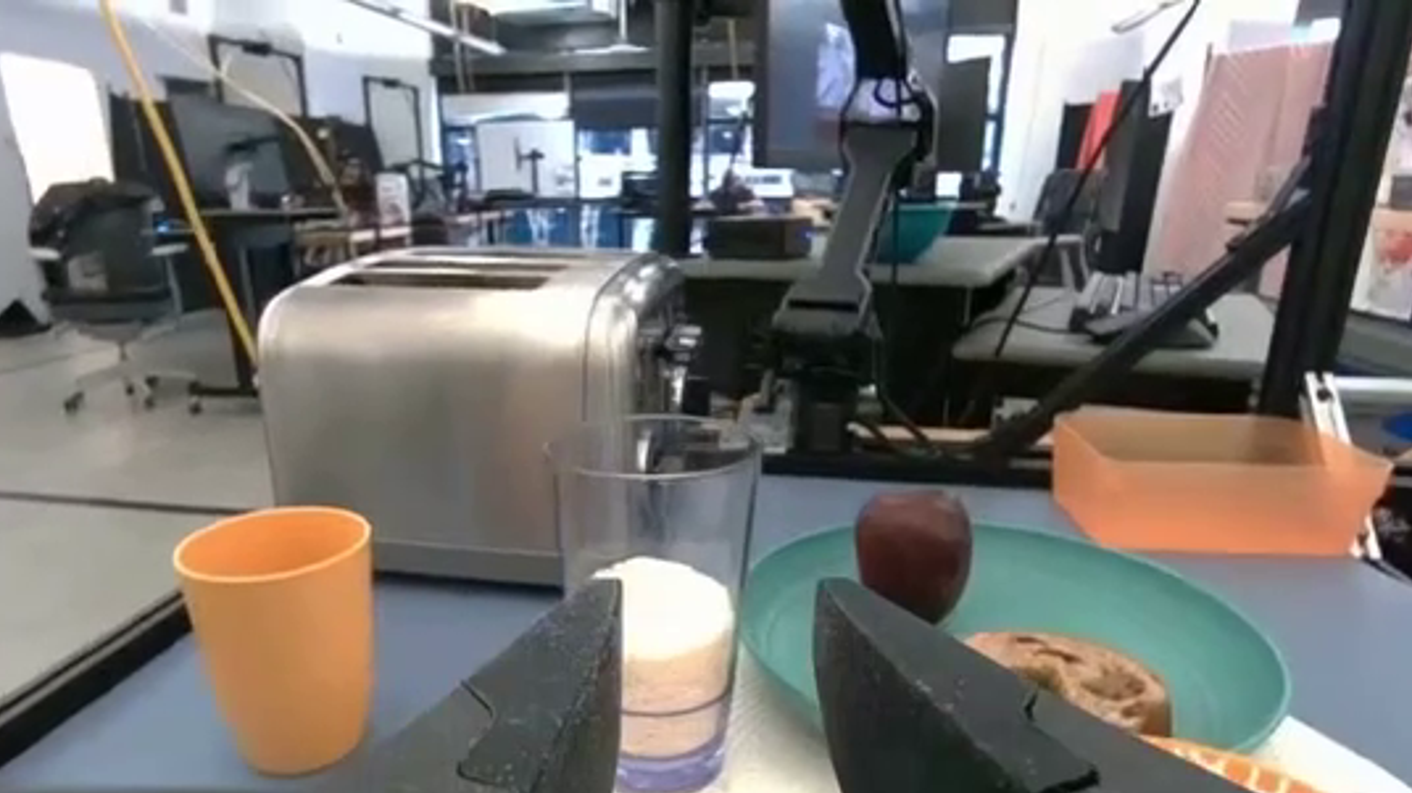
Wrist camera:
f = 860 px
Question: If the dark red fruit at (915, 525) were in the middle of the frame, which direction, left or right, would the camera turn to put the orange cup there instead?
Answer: left

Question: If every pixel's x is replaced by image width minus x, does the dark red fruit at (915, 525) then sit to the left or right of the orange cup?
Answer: left

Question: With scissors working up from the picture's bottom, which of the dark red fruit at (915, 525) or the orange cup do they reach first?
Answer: the orange cup

